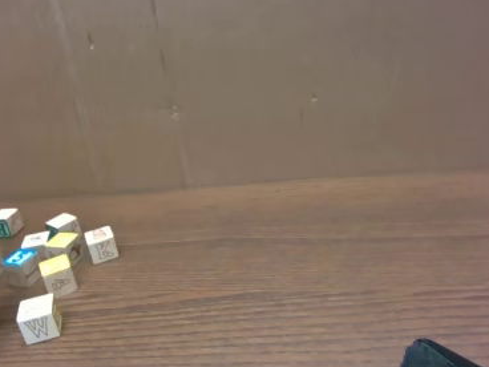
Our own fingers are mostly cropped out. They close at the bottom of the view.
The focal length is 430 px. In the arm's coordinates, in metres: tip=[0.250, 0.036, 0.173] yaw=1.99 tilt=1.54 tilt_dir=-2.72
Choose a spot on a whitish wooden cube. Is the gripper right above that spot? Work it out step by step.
Whitish wooden cube: pixel (39, 317)
Going straight down, the gripper lands: below the picture
Offset right in the picture ≈ -0.168 m
Offset up in the picture ≈ 0.225 m
Picture right, in the arm's axes = (cos(yaw), sin(yaw)) = (cos(1.99), sin(1.99)) = (-0.407, 0.913)
Picture up, in the arm's axes = (-sin(yaw), cos(yaw)) = (-0.913, -0.407)
Move = offset right × picture right + offset up × picture up = -0.168 × (-0.407, 0.913) + 0.225 × (-0.913, -0.407) = (-0.137, -0.245) m
Goal = tip + move = (0.250, 0.036) + (-0.137, -0.245) = (0.113, -0.209) m
Length of the move = √((-0.137)² + (-0.245)²) = 0.281 m
Lined up (within 0.02 m)? 0.281 ≥ 0.02, so no
